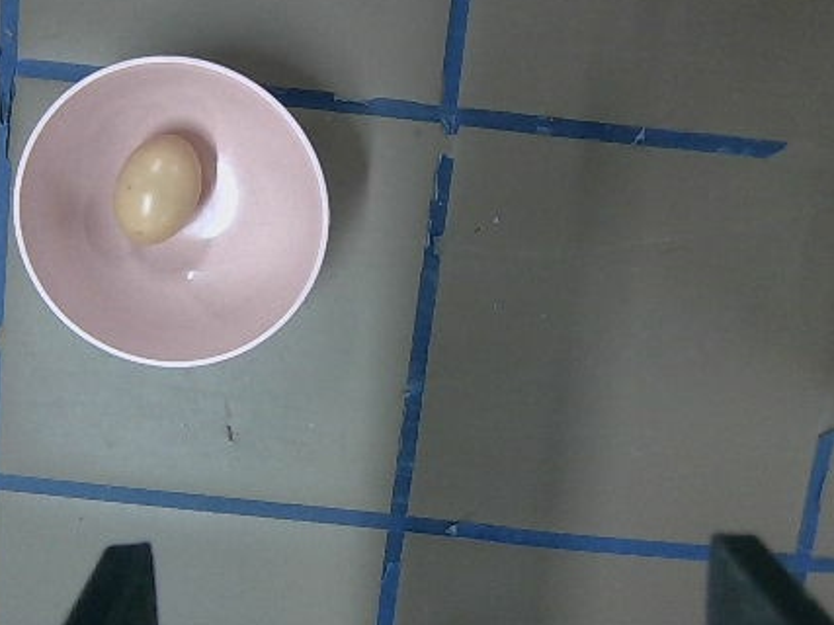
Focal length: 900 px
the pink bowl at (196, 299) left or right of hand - Left.
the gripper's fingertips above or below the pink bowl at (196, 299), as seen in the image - Below.
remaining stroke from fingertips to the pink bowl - 329 mm.
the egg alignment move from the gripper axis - Left 113 mm, up 57 mm.
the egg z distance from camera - 466 mm.
